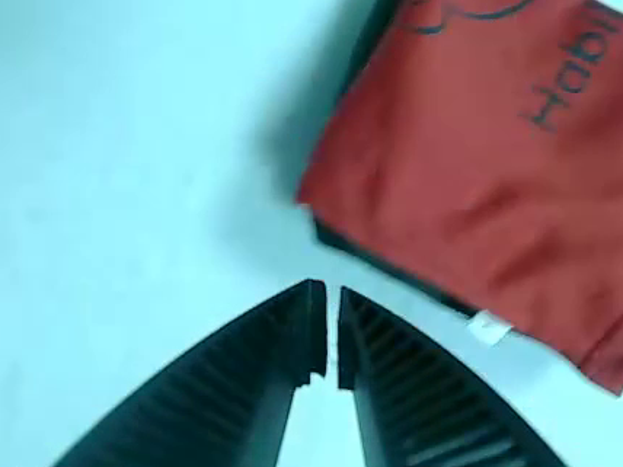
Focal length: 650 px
<question>So how far is the folded red shirt at pixel [537, 138] from the dark folded shirt at pixel [385, 19]? [centimeters]</question>
<answer>8.2 centimeters</answer>
<question>Tell me the distance from the viewpoint to the dark folded shirt at pixel [385, 19]. [centimeters]</question>
<answer>27.6 centimeters</answer>
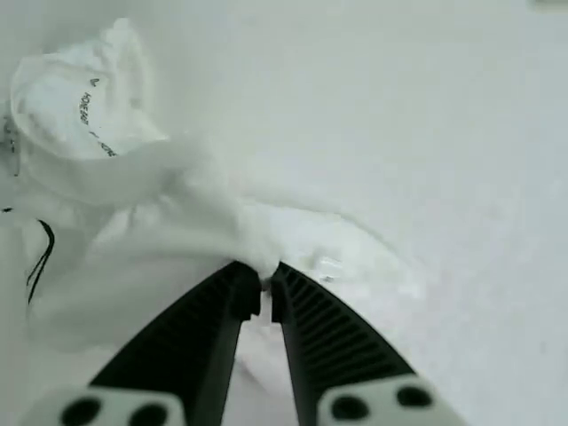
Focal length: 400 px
<question>So how far is the counter at pixel [426, 133] from point [182, 48]? [centimeters]</question>
<answer>15.3 centimeters</answer>
<question>Tell me the distance from the viewpoint to the counter at pixel [426, 133]. [centimeters]</question>
<answer>22.7 centimeters</answer>
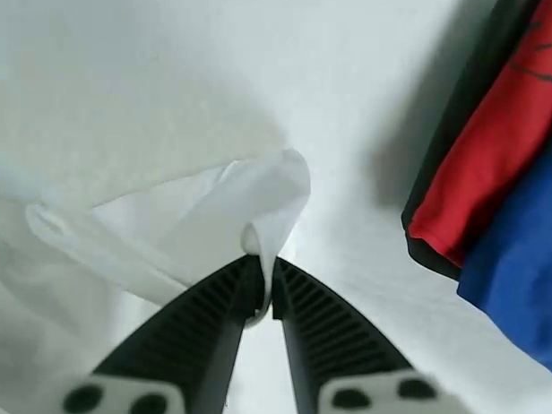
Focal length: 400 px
<question>So how far is the black shirt at pixel [458, 128] from point [237, 379]? [centimeters]</question>
<answer>19.0 centimeters</answer>
<question>Tell me the distance from the viewpoint to point [206, 290]. [centimeters]</question>
<answer>11.5 centimeters</answer>
